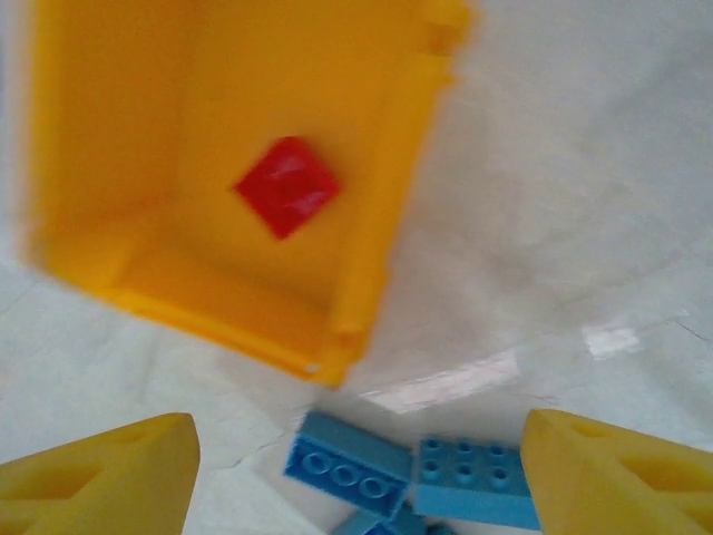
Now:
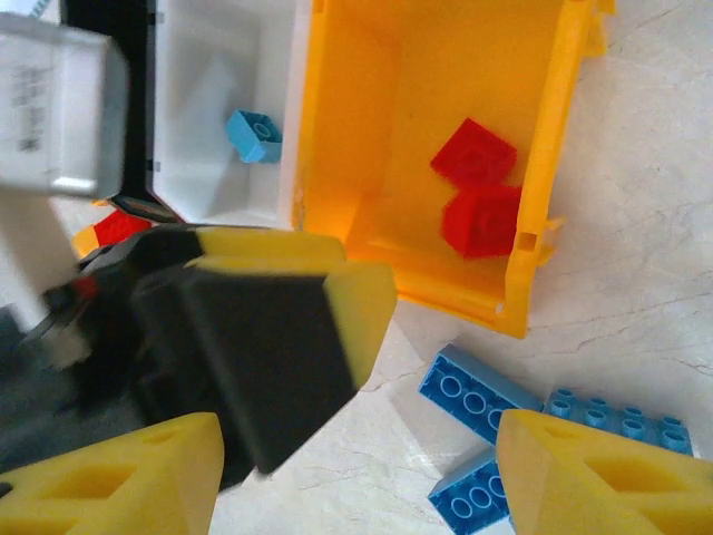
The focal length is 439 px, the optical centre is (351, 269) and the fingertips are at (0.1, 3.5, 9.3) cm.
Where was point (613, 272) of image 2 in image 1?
[460, 321]
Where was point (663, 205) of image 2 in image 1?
[502, 250]
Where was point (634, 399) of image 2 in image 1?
[496, 436]
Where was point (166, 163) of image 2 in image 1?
out of view
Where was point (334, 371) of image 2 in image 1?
out of view
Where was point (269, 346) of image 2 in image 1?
out of view
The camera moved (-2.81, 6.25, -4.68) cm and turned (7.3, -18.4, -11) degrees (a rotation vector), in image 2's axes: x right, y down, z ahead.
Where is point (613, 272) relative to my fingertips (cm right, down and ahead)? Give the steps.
Same point in image 1: (460, 321)
Lens distortion: small
Corrected for the turn = (460, 321) rotated by (-7.3, 18.4, 11) degrees = (613, 430)
Parallax in y = 430 − 272 = 158 px
Pixels from centre = 430 − 269 = 161 px
Depth = (focal length × move down − pixels from centre × move ahead) ÷ parallax = (439 × 6.25 − 161 × (-4.68)) ÷ 158 = (2743.75 − (-753.48)) ÷ 158 = 3497.23 ÷ 158 = 22.1 cm
Right of the camera = (x − centre x) × depth ÷ focal length = (613 − 351) × 22.1 ÷ 439 = 13.2 cm
Down from the camera = (y − centre y) × depth ÷ focal length = (272 − 269) × 22.1 ÷ 439 = 0.2 cm
Offset = (right, down, depth) − fingertips = (13.2, 0.2, 22.1) − (0.1, 3.5, 9.3) = (13.1, -3.3, 12.8) cm
Between the fingers? no
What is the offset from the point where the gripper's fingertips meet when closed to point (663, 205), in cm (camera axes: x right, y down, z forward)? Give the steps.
Same point in image 1: (502, 250)
Lens distortion: small
Corrected for the turn = (502, 250) rotated by (-7.3, 18.4, 11) degrees = (683, 358)
Parallax in y = 358 − 205 = 153 px
Pixels from centre = 358 − 269 = 89 px
Depth = (focal length × move down − pixels from centre × move ahead) ÷ parallax = (439 × 6.25 − 89 × (-4.68)) ÷ 153 = (2743.75 − (-416.52)) ÷ 153 = 3160.27 ÷ 153 = 20.7 cm
Right of the camera ≈ 14.9 cm
Down from the camera ≈ -3.0 cm
Offset = (right, down, depth) − fingertips = (14.9, -3.0, 20.7) − (0.1, 3.5, 9.3) = (14.8, -6.5, 11.4) cm
Between the fingers? no
